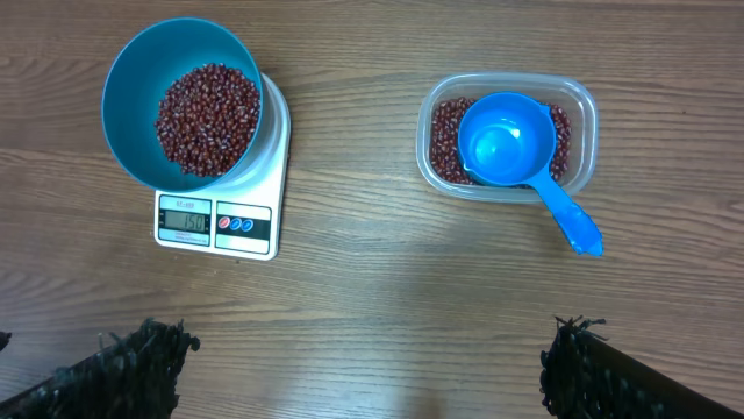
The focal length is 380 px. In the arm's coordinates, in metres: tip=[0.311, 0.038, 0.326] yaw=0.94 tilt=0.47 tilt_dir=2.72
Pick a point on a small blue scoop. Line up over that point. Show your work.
Small blue scoop: pixel (507, 129)
Where the gripper would land: (400, 246)
Error right in the image: about 0.110 m
Error up in the image: about 0.125 m
Image right, in the arm's axes = (cos(yaw), sin(yaw)) = (cos(0.94), sin(0.94)) = (0.590, 0.808)
Image up, in the arm's axes = (-sin(yaw), cos(yaw)) = (-0.808, 0.590)
Move = error right * image right + error up * image up = 0.110 * (0.590, 0.808) + 0.125 * (-0.808, 0.590) = (-0.036, 0.163) m
Goal = tip + move = (0.311, 0.038) + (-0.036, 0.163) = (0.275, 0.201) m
Distance to move = sqrt((-0.036)^2 + 0.163^2) = 0.167 m
Lined up to begin with (within 0.02 m)? 0.167 >= 0.02, so no
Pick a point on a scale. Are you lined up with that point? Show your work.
Scale: pixel (217, 220)
Where the gripper would land: (400, 246)
Error right in the image: about -0.211 m
Error up in the image: about 0.028 m
Image right, in the arm's axes = (cos(yaw), sin(yaw)) = (cos(0.94), sin(0.94)) = (0.590, 0.808)
Image up, in the arm's axes = (-sin(yaw), cos(yaw)) = (-0.808, 0.590)
Move = error right * image right + error up * image up = -0.211 * (0.590, 0.808) + 0.028 * (-0.808, 0.590) = (-0.147, -0.154) m
Goal = tip + move = (0.311, 0.038) + (-0.147, -0.154) = (0.164, -0.116) m
Distance to move = sqrt((-0.147)^2 + (-0.154)^2) = 0.213 m
Lined up (within 0.02 m)? 0.213 >= 0.02, so no
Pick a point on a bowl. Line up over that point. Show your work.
Bowl: pixel (559, 91)
Where the gripper would land: (400, 246)
Error right in the image: about 0.150 m
Error up in the image: about 0.153 m
Image right, in the arm's axes = (cos(yaw), sin(yaw)) = (cos(0.94), sin(0.94)) = (0.590, 0.808)
Image up, in the arm's axes = (-sin(yaw), cos(yaw)) = (-0.808, 0.590)
Move = error right * image right + error up * image up = 0.150 * (0.590, 0.808) + 0.153 * (-0.808, 0.590) = (-0.035, 0.211) m
Goal = tip + move = (0.311, 0.038) + (-0.035, 0.211) = (0.276, 0.249) m
Distance to move = sqrt((-0.035)^2 + 0.211^2) = 0.214 m
Lined up to begin with (within 0.02 m)? 0.214 >= 0.02, so no
